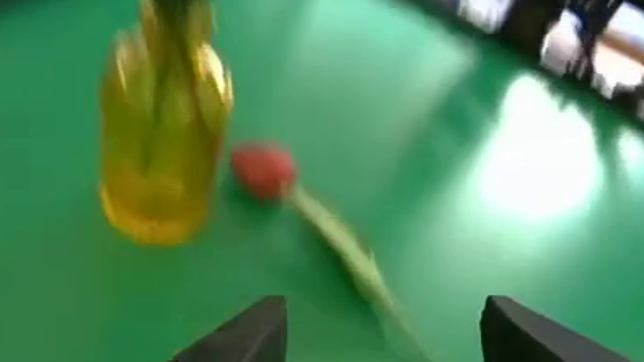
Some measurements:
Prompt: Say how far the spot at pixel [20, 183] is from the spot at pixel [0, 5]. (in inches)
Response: 7.6

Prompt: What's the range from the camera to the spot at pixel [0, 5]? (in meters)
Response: 0.429

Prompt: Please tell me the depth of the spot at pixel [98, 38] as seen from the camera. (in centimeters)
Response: 44.1

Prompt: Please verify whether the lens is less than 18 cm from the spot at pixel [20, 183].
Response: No

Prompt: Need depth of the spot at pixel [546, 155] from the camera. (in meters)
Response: 0.545

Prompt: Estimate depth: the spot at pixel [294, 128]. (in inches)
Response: 17.4

